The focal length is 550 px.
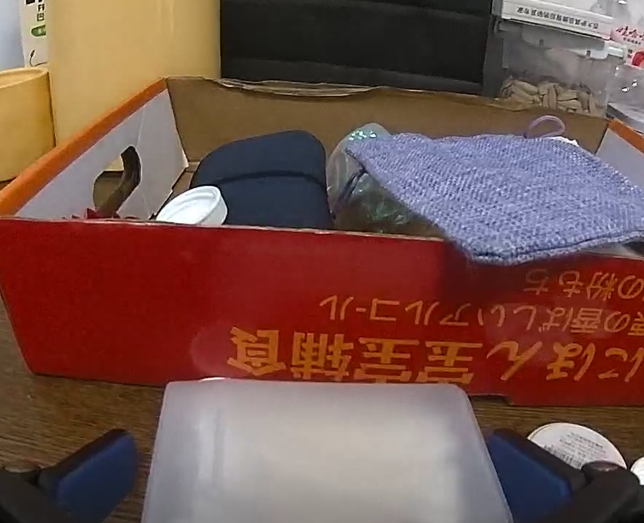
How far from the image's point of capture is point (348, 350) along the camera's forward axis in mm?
180

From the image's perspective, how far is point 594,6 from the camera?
0.499 m

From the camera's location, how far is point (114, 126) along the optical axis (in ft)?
0.887

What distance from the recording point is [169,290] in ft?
0.556

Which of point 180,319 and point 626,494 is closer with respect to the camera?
point 626,494

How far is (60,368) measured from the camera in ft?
0.624

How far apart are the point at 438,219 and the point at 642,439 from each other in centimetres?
12.3

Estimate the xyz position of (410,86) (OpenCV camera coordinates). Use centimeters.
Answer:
(7.9, -15.7, 47.0)

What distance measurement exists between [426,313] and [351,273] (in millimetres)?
28

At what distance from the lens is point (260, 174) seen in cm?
25.0

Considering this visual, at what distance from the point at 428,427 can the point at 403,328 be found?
0.050m

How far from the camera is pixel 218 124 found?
1.214 ft

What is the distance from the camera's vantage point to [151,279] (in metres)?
0.167

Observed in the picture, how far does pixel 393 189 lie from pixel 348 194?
0.053m

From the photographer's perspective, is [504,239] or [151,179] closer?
[504,239]

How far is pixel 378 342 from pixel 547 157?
0.109 m

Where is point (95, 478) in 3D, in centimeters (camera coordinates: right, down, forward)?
(-5.0, 4.7, 10.6)

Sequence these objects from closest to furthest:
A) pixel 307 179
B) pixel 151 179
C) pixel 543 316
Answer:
pixel 543 316
pixel 307 179
pixel 151 179

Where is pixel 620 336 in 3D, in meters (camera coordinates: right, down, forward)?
(0.107, 0.025, 0.174)

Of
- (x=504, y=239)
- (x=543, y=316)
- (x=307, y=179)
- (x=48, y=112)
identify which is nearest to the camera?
(x=504, y=239)

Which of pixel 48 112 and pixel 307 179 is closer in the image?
pixel 307 179

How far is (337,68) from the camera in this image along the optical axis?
47.5 cm

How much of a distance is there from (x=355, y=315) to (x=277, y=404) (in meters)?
0.049
